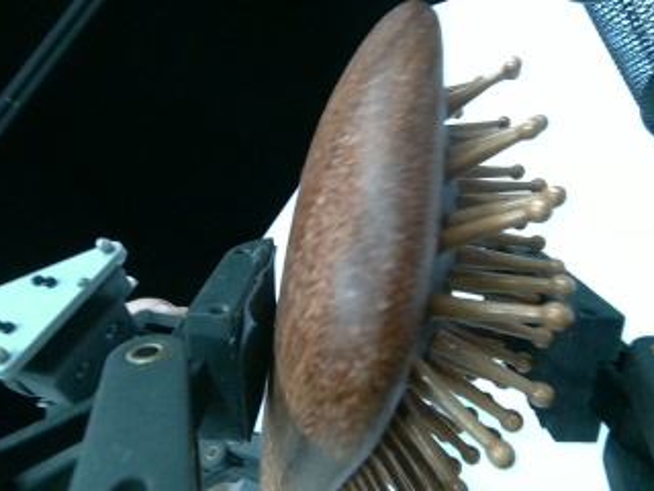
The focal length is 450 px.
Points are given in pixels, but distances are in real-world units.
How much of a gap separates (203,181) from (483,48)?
3.261 ft

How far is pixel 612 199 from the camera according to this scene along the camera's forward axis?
0.741 feet

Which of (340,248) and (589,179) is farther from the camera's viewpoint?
(589,179)

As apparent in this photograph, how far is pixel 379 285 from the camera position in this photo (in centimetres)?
6.2

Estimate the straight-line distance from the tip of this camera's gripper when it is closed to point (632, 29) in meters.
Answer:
0.158

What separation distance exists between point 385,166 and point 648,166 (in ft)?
0.728

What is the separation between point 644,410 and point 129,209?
1266 mm

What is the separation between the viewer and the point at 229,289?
0.275 ft

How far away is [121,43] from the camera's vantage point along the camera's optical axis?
1.085m

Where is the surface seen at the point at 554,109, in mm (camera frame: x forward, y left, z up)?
(293, -154, 92)

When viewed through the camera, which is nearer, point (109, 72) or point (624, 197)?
point (624, 197)

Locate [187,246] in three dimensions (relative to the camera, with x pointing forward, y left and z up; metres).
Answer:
(1.299, 0.404, -0.003)

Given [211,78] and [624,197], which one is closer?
[624,197]

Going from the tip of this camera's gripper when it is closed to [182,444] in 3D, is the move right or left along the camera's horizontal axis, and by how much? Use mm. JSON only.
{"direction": "left", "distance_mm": 30}

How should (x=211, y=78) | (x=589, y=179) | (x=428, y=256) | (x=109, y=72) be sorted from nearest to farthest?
1. (x=428, y=256)
2. (x=589, y=179)
3. (x=109, y=72)
4. (x=211, y=78)

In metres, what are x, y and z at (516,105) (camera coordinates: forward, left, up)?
(0.327, -0.142, 0.105)

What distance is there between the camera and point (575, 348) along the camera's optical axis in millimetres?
73

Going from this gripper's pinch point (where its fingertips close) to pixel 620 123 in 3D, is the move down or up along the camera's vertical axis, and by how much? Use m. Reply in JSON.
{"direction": "up", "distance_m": 0.076}

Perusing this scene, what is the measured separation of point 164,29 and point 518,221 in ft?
4.134

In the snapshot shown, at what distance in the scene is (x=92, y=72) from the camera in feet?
3.513

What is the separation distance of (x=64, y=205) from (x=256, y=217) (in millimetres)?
510

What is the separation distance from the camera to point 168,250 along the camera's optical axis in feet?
4.173

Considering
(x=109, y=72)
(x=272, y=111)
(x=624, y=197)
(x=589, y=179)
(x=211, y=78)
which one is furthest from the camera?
(x=272, y=111)

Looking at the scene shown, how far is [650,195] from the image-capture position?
21.1 cm

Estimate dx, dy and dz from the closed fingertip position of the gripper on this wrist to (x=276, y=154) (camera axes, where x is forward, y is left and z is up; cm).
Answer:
(125.2, 16.5, 28.4)

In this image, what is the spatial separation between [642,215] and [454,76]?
0.848 feet

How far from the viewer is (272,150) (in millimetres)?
1355
